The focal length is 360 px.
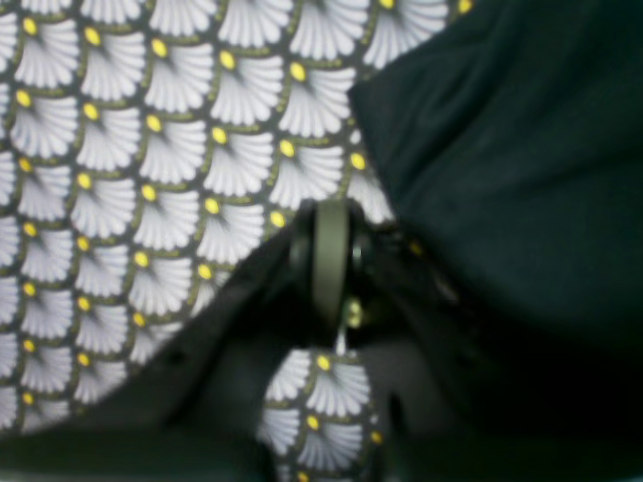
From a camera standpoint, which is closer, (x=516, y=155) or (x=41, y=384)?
(x=516, y=155)

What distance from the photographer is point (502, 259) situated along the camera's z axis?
0.122 m

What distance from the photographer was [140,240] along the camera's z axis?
144 mm

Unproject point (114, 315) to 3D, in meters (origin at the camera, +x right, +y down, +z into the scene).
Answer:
(-0.087, 0.031, 0.151)

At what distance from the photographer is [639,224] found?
11.4 centimetres

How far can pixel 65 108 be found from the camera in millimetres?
139

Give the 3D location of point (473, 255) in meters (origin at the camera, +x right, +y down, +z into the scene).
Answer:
(0.051, 0.005, 0.123)

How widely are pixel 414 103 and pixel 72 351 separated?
172 millimetres

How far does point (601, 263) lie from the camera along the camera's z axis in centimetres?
11.7

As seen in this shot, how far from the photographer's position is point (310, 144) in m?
0.127

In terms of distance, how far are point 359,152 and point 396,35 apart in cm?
3.8

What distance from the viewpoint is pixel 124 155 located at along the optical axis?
0.139 meters

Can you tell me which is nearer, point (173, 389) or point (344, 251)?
point (173, 389)

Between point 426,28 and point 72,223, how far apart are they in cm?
15.1

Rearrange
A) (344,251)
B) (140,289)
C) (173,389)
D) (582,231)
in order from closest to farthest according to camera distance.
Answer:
(173,389) → (344,251) → (582,231) → (140,289)

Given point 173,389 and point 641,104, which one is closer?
point 173,389

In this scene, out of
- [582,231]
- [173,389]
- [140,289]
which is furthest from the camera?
[140,289]

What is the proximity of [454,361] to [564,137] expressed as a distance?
0.090 m

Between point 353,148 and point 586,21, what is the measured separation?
76 millimetres

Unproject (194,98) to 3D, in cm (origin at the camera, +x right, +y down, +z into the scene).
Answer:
(-4.6, -5.1, 13.1)

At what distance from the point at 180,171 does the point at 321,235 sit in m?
0.071

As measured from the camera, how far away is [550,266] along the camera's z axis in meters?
0.119

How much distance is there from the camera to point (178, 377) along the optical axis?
0.058 metres
